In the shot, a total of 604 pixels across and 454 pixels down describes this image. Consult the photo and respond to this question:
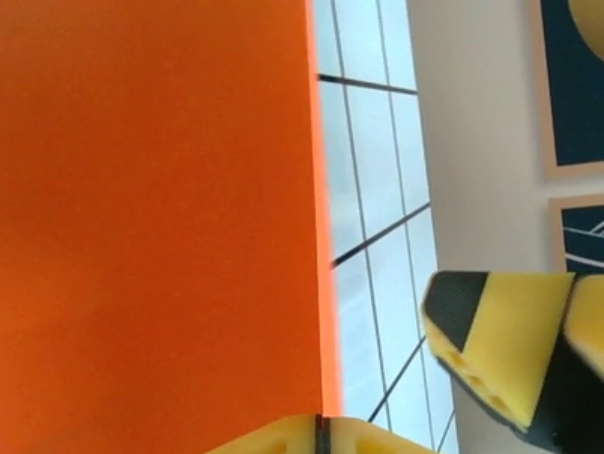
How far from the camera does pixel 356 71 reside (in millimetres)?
383

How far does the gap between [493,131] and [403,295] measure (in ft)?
0.756

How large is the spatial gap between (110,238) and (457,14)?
1.630 feet

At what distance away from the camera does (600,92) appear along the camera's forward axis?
1.772ft

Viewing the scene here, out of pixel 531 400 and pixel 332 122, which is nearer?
pixel 531 400

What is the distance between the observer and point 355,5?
39.1 centimetres

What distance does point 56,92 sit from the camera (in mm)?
155

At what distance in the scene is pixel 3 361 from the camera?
13.5 cm

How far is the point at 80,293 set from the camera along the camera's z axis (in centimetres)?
15.6

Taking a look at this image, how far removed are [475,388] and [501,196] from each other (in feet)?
1.333

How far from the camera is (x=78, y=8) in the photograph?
163mm

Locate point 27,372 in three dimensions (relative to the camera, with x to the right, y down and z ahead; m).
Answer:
(-0.065, 0.034, 0.140)

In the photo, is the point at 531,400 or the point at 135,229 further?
the point at 531,400

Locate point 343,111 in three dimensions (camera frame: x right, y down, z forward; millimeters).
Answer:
(25, -68, 352)

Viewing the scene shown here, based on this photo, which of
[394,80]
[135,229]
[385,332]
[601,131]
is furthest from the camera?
[601,131]

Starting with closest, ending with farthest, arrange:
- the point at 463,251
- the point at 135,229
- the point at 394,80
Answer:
the point at 135,229, the point at 394,80, the point at 463,251

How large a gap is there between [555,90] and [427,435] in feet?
1.100

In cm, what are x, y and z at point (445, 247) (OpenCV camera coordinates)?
(14.7, 2.1, 60.8)

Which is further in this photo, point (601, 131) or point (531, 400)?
point (601, 131)

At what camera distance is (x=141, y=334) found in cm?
17.1

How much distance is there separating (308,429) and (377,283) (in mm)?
304

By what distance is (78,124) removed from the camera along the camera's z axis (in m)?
0.160

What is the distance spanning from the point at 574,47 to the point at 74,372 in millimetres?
538
